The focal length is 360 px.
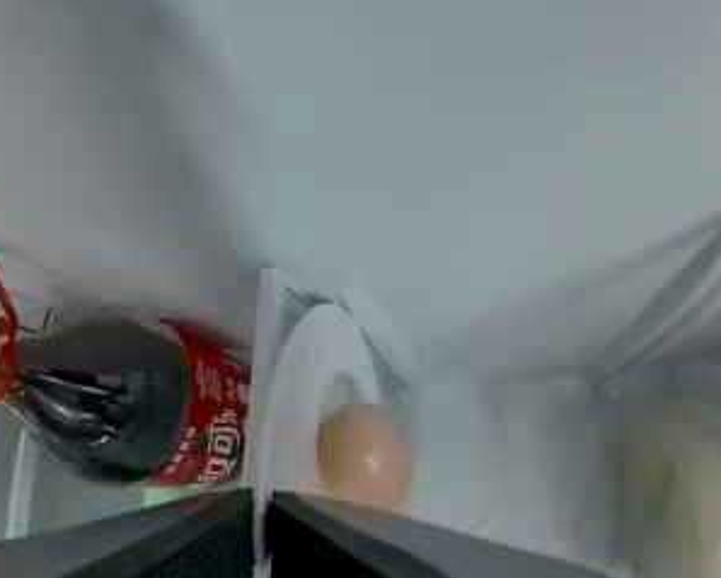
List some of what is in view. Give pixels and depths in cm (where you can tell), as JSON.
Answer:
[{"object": "plate", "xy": [315, 373]}, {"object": "dark cola bottle", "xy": [117, 397], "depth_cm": 14.1}]

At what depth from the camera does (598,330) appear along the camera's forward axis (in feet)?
0.734

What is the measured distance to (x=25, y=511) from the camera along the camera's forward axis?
0.134 m

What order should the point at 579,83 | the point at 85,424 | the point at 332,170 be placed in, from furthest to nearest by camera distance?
1. the point at 85,424
2. the point at 332,170
3. the point at 579,83

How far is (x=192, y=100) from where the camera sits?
0.263ft

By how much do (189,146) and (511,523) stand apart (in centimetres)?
37.8

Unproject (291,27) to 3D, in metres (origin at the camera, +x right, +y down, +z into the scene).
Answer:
(-0.012, -0.055, 0.068)

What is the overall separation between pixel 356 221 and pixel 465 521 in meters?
0.316

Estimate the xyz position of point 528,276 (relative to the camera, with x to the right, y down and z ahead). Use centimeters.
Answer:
(7.5, -0.6, 16.3)

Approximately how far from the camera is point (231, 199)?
112mm

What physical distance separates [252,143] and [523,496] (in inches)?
14.22

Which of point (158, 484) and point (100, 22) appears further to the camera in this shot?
point (158, 484)

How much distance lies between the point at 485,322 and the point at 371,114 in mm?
150

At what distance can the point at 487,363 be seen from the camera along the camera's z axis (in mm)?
278

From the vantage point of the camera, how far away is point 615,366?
29.3cm

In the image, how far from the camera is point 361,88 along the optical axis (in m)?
0.083

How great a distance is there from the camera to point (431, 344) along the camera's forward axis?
0.236 meters

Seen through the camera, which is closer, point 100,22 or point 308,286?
point 100,22
